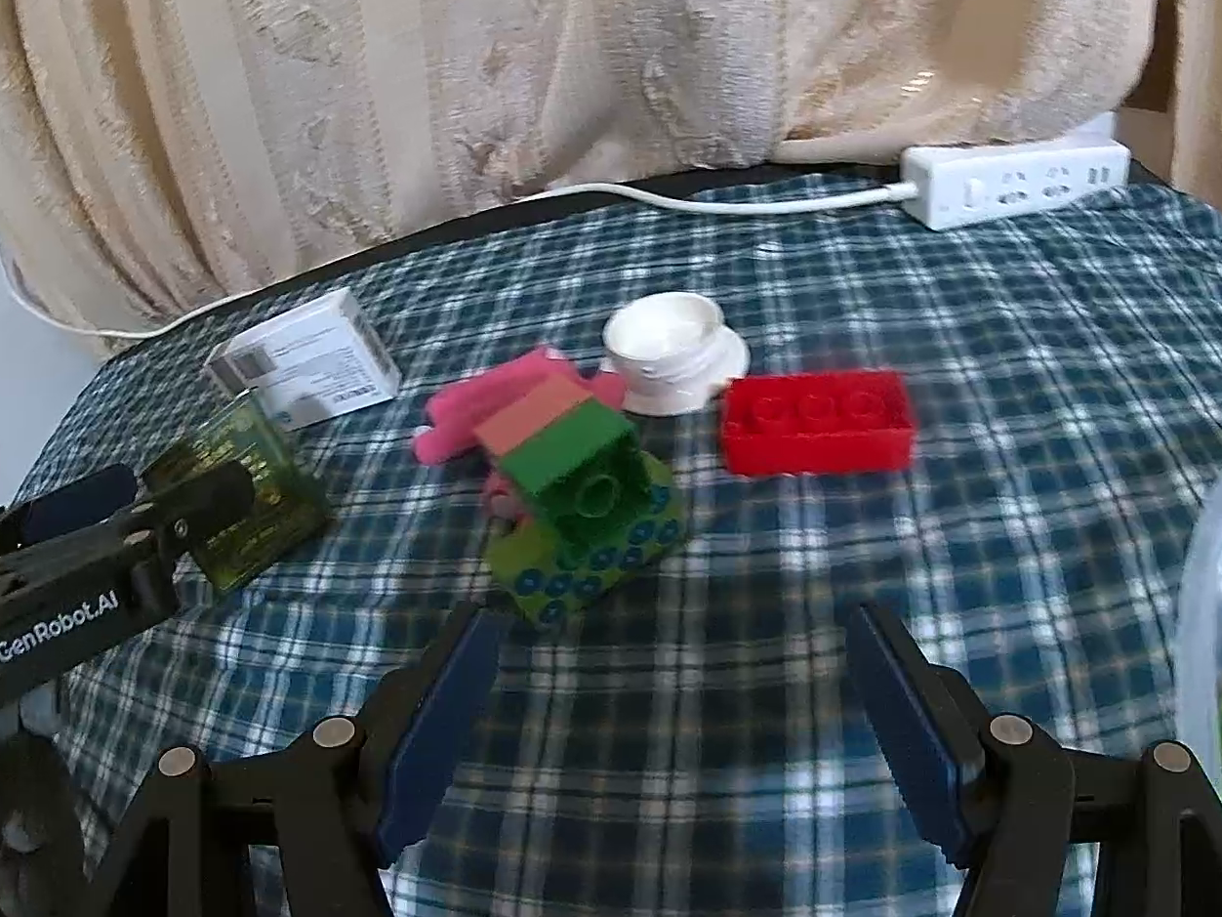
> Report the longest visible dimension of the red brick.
Roughly 0.066 m
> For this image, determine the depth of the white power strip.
Roughly 0.297 m
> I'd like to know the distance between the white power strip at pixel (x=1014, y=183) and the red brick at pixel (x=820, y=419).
Roughly 0.240 m
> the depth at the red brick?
Roughly 0.196 m
